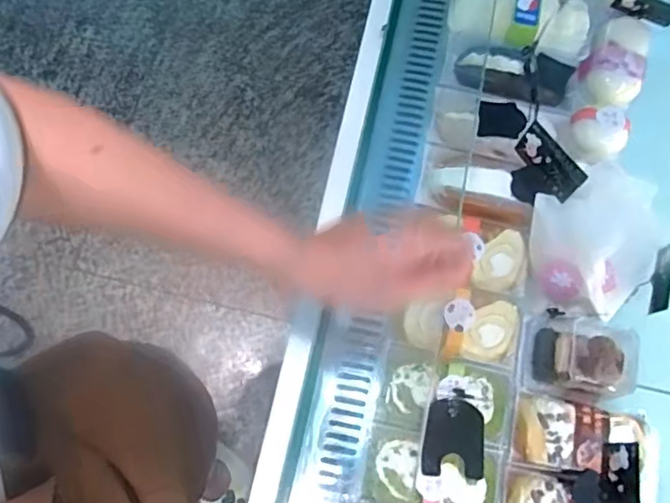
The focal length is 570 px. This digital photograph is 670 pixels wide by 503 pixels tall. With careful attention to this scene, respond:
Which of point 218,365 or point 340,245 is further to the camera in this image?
point 218,365

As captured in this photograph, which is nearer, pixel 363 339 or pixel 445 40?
pixel 363 339

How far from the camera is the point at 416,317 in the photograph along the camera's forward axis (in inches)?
27.02

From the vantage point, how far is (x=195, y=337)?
134.9cm

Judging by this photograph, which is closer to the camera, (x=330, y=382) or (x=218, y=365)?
(x=330, y=382)

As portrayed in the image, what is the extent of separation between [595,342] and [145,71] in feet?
4.406

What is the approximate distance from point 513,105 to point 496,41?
0.360ft

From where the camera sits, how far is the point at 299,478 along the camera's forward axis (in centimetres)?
68.1

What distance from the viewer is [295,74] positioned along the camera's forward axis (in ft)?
5.085

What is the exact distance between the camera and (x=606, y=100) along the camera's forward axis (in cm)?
81.3

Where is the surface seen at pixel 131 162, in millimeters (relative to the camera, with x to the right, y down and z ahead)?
(-118, -52, 333)

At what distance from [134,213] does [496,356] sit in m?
0.490

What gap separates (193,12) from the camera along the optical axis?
160.4 centimetres

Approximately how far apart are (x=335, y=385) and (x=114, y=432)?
299 millimetres

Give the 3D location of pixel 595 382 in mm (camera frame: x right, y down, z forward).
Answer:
(295, 148, 642)

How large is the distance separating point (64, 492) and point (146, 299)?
1.024m

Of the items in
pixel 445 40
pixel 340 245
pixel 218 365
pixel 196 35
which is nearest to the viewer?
pixel 340 245

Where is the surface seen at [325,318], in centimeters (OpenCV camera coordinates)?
(-1.2, 8.4, 72.3)

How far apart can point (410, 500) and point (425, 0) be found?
720 millimetres

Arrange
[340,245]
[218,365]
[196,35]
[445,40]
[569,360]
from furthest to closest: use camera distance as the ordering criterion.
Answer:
[196,35] > [218,365] > [445,40] > [569,360] > [340,245]

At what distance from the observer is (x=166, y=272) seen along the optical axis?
1.394 m

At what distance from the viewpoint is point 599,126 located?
2.552ft

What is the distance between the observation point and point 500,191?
724mm
